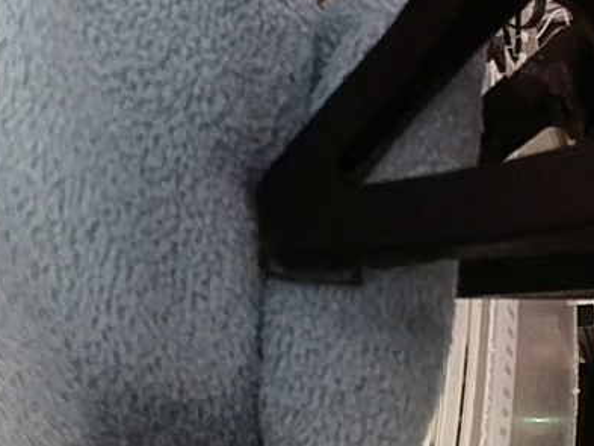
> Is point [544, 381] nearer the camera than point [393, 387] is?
no
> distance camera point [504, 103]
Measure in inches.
4.0 inches
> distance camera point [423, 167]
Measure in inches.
3.2 inches
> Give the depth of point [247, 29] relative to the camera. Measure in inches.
3.0 inches
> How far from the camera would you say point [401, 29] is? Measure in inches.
2.9 inches
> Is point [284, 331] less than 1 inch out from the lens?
no
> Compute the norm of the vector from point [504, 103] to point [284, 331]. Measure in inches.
2.7 inches
